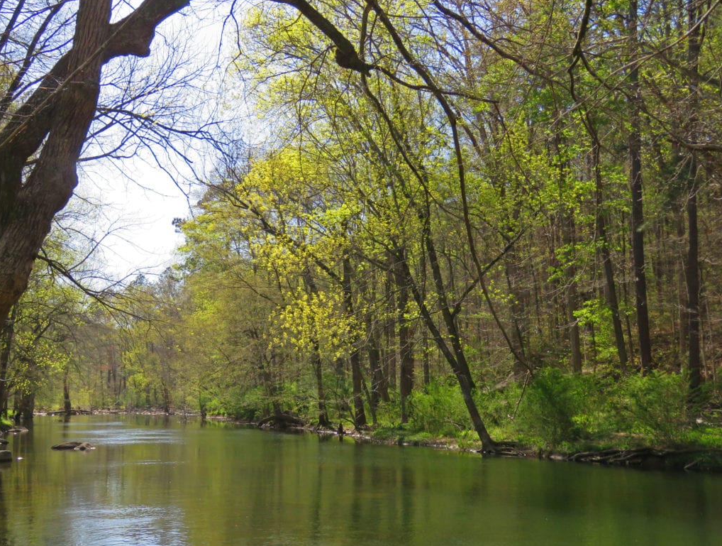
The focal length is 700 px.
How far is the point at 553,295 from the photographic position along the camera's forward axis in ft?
75.8

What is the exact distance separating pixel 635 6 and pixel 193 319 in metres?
26.8

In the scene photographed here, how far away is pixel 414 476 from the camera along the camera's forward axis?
46.2 feet

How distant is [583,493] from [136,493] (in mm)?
7844

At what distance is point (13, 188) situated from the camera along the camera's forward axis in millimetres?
3369

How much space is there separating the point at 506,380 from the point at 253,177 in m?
9.23

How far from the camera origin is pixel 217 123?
4.55 meters

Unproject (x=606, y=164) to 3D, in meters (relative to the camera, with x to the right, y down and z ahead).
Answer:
(5.54, -2.45, 16.00)

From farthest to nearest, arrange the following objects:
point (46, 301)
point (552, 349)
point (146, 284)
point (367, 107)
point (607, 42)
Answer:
point (552, 349), point (46, 301), point (367, 107), point (146, 284), point (607, 42)

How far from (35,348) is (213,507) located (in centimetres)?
1366

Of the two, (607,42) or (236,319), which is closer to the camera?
(607,42)

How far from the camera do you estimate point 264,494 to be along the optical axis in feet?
41.2

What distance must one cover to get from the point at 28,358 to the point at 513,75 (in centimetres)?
2241

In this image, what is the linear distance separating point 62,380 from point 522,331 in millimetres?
23441

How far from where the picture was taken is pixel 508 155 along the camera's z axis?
4110mm

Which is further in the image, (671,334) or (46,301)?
(671,334)

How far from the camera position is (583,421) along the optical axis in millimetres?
16250

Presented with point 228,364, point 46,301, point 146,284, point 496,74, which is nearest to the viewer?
point 496,74

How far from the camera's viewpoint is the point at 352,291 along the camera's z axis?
22953mm

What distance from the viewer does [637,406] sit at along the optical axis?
47.0ft

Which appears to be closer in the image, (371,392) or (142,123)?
(142,123)

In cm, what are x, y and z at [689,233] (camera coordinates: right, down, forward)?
(771, -93, 1673)

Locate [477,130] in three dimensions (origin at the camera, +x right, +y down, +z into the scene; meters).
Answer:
(2.58, -3.14, 15.63)
